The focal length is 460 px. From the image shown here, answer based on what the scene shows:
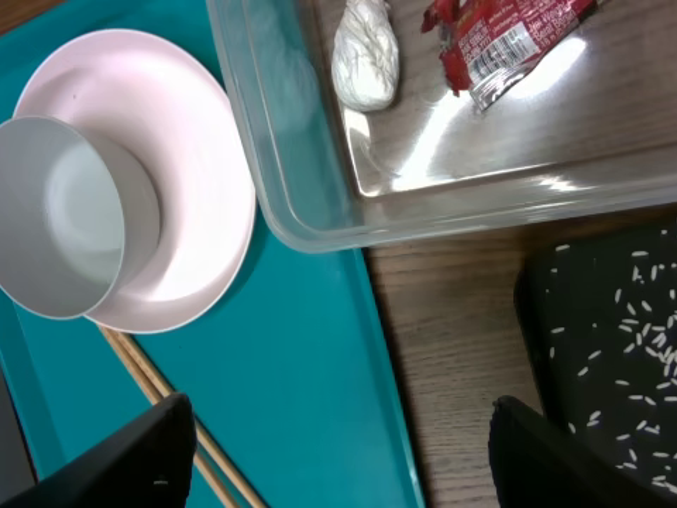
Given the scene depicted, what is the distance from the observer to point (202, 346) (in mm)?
312

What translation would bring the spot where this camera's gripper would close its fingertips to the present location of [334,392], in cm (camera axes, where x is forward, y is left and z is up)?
(19.5, 0.2, -5.3)

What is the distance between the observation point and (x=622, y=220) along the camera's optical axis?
22.9 centimetres

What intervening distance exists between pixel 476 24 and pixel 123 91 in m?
0.218

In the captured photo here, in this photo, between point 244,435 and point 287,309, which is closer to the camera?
point 287,309

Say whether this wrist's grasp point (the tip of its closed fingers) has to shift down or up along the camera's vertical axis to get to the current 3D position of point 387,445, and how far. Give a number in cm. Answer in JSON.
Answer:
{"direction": "down", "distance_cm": 8.5}

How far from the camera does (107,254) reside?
31.6 cm

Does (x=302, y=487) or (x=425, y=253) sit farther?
(x=302, y=487)

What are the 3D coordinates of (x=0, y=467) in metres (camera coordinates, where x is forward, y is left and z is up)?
(0.362, 0.269, -0.170)

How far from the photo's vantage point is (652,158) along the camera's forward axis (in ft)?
0.719

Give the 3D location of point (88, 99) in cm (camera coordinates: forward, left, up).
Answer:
(30.1, 16.6, 10.2)

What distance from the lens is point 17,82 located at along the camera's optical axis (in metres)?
0.321

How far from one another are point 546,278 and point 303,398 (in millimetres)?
165

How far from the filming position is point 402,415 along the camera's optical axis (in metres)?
0.267

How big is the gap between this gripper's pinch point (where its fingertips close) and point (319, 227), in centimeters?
10.8

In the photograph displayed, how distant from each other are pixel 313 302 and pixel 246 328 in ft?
0.169

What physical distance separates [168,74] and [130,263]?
0.117 m

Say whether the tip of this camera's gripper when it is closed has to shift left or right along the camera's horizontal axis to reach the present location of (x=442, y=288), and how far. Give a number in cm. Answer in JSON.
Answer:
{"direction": "right", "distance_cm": 5.9}

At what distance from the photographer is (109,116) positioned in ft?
0.981

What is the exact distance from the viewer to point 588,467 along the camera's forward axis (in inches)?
2.52

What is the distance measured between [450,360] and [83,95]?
29.0cm

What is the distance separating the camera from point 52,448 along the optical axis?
36.7 centimetres

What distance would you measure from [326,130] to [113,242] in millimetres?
171

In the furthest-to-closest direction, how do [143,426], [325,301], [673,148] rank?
[325,301]
[673,148]
[143,426]

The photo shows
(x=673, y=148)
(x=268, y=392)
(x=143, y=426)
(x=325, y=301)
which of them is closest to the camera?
(x=143, y=426)

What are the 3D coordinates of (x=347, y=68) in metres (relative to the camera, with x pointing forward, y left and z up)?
(0.226, -0.005, 0.092)

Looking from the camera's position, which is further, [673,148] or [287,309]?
[287,309]
